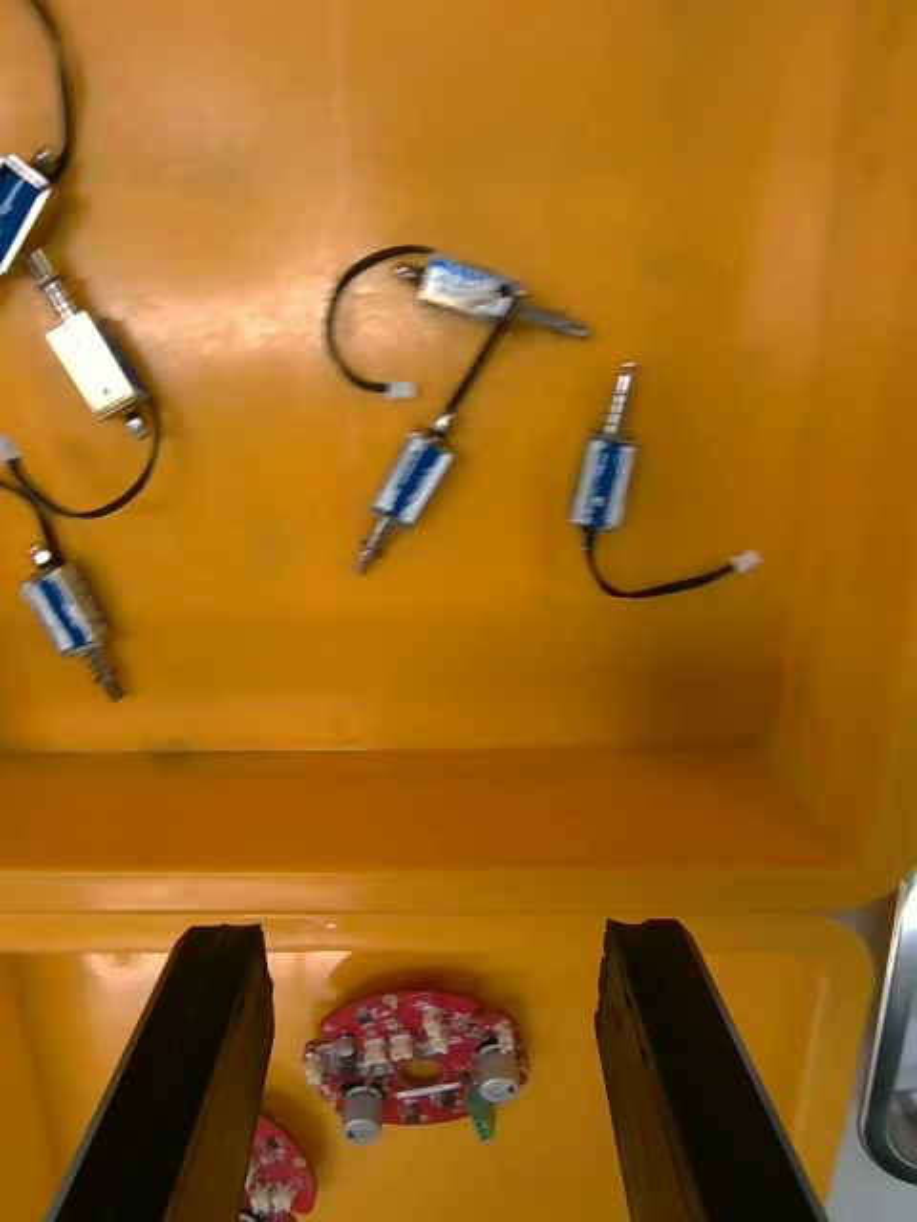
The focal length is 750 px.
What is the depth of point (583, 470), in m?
0.24
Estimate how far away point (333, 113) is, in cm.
22.2
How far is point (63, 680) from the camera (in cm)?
27.8
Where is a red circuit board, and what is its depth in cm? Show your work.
Position in the image: (444, 1041)
Edges: (304, 1057), (526, 1057)
Span in the image = 526 - 304 = 222 px
Physical span ~ 9.3 cm
Distance = focal length * physical span / span in the image = 750 * 9.3 / 222 = 31.4 cm
